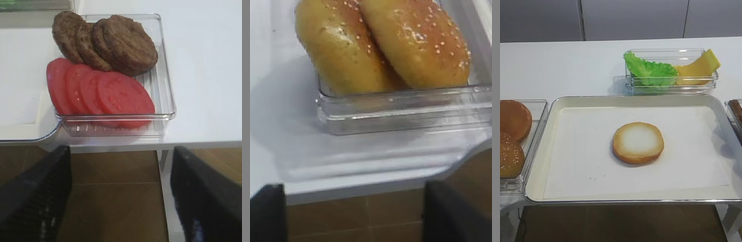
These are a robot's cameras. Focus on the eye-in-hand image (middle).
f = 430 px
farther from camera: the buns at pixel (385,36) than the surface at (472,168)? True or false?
false
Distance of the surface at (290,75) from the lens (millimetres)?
341 mm
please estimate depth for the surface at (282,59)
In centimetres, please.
35.1 cm
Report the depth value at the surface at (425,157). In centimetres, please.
30.9 cm
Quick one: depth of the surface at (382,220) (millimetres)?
1136 mm
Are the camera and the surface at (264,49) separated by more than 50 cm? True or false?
false
